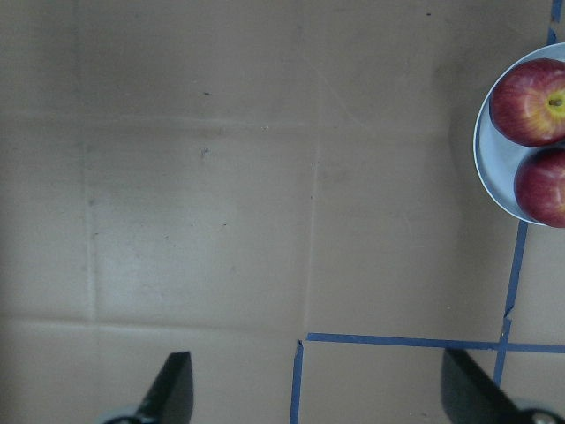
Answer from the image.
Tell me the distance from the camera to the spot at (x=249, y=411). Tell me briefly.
49.7 centimeters, roughly.
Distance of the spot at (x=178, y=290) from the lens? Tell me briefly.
Around 46.8 centimeters.
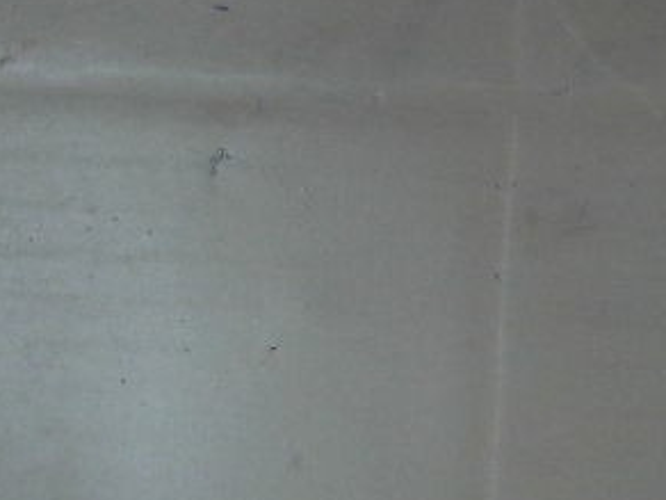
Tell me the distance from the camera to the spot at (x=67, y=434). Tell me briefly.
46.8 centimeters, roughly.
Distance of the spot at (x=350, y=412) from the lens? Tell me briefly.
Around 45.4 centimeters.
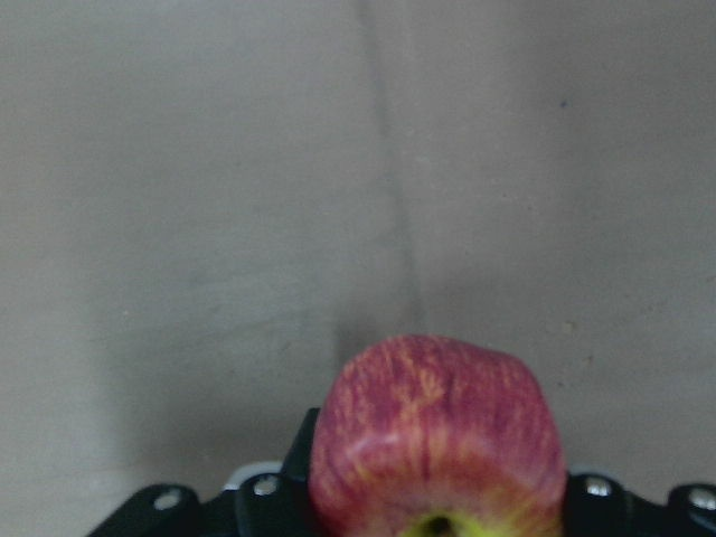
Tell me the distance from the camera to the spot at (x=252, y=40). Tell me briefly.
17.4 centimeters, roughly.
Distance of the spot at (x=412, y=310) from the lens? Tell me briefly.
Around 17.9 centimeters.
